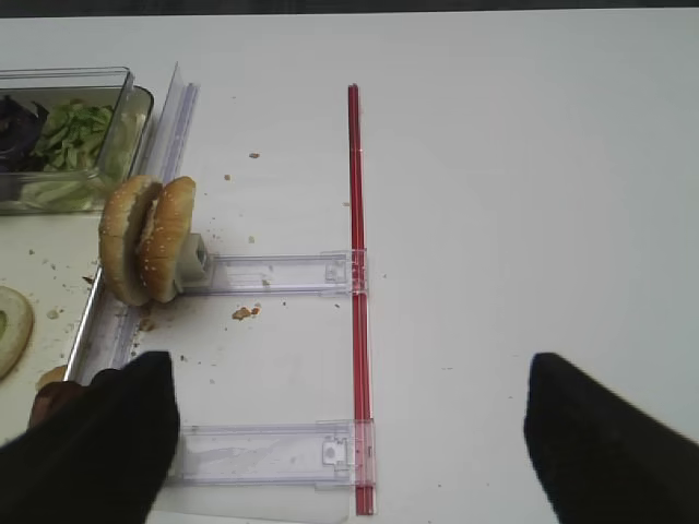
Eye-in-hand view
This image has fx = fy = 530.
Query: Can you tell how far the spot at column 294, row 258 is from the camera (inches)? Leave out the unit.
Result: 16.4
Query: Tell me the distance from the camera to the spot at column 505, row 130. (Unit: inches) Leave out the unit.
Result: 19.9
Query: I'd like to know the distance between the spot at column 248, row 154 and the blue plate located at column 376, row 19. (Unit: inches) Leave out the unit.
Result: not visible
